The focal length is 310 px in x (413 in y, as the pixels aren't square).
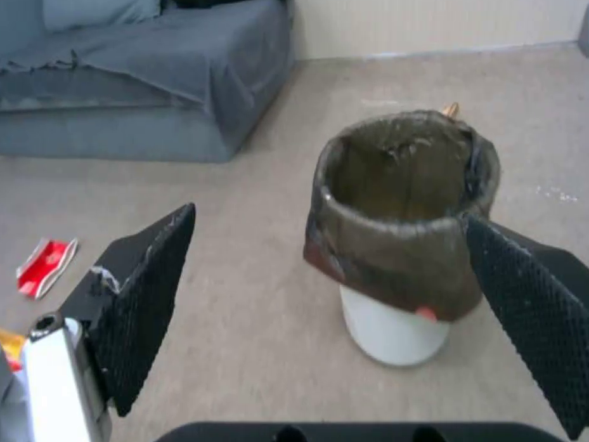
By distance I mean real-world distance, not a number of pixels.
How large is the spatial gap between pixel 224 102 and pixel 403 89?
0.710 meters

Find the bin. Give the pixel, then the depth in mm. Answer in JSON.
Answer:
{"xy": [398, 231], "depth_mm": 365}

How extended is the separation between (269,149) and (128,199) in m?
0.495

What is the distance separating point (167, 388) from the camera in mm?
575

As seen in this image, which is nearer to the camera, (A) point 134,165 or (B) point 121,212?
(B) point 121,212

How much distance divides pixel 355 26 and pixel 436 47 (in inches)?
14.77

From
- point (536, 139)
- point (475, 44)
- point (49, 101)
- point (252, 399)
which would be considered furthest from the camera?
point (475, 44)

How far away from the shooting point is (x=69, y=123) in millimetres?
1216

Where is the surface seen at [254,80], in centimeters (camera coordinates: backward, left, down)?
(-108.0, 13.9, -36.6)

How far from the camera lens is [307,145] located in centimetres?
107.2

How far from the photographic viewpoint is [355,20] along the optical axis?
1.460m

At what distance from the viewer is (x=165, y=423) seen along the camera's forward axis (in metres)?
0.531

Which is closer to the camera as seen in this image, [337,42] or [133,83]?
[133,83]

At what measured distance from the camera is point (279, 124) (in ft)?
3.961

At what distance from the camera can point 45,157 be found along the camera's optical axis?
54.09 inches

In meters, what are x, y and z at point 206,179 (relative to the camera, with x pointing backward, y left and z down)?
(-1.036, 0.294, -0.104)

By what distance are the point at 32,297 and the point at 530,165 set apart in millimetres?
1335

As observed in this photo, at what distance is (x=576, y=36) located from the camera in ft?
4.145
